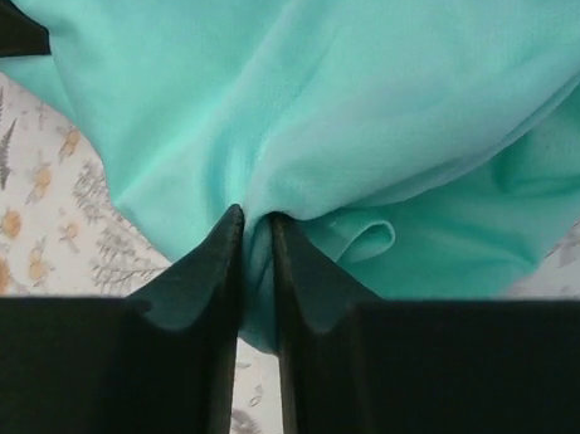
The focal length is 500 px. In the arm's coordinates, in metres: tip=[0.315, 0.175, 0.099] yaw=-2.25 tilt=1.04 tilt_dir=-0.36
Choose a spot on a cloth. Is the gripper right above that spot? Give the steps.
Cloth: pixel (352, 45)
Spot straight below the gripper: (348, 208)
Offset right in the picture ≈ 0.021 m
Offset up in the picture ≈ 0.057 m
Picture right, in the arm's axes = (cos(yaw), sin(yaw)) = (cos(-2.25), sin(-2.25)) = (-0.628, -0.778)
Picture up, in the arm's axes = (-sin(yaw), cos(yaw)) = (0.778, -0.628)
Move = offset right × picture right + offset up × picture up = 0.021 × (-0.628, -0.778) + 0.057 × (0.778, -0.628) = (0.031, -0.052) m
Target = tip + move = (0.315, 0.175) + (0.031, -0.052) = (0.346, 0.123) m
Distance to move = √(0.031² + (-0.052)²) = 0.061 m
Lined up (within 0.02 m)? 0.061 ≥ 0.02, so no
